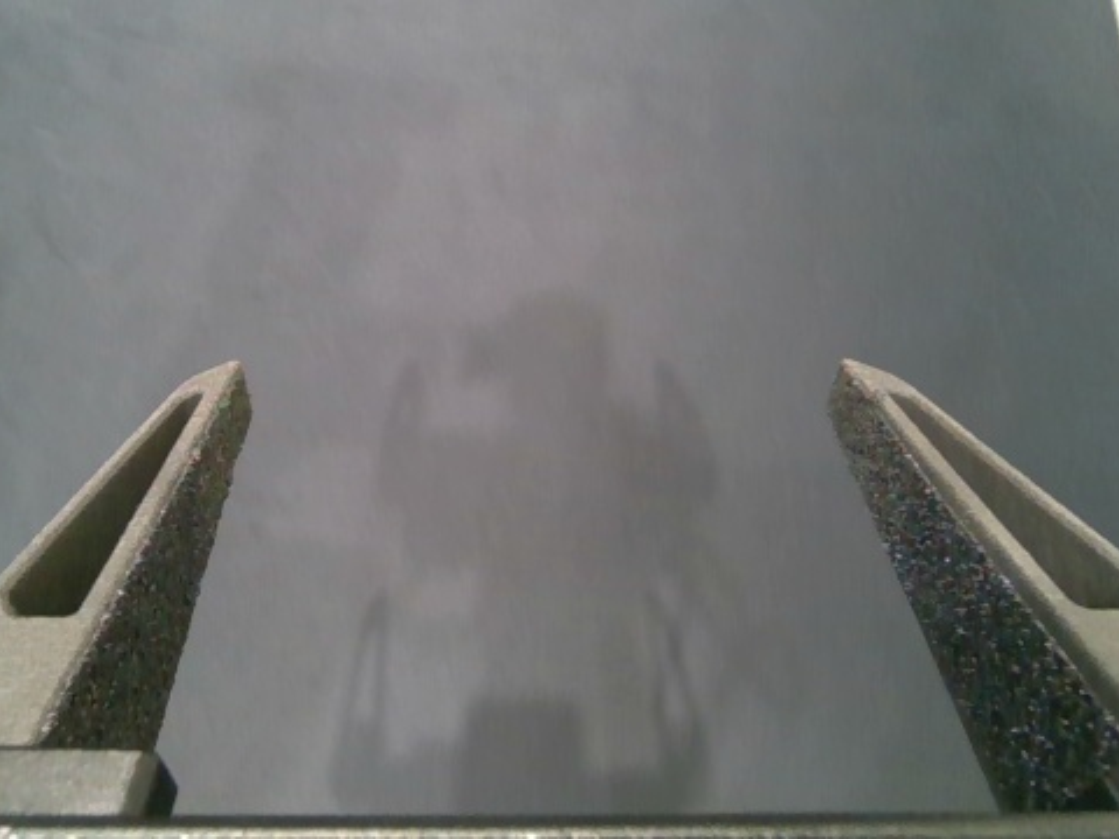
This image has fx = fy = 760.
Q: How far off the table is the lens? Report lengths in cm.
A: 29.0 cm.
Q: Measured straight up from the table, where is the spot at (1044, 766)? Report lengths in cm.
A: 20.5 cm.
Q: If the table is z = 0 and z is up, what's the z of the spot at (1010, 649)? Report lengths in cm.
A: 20.4 cm.
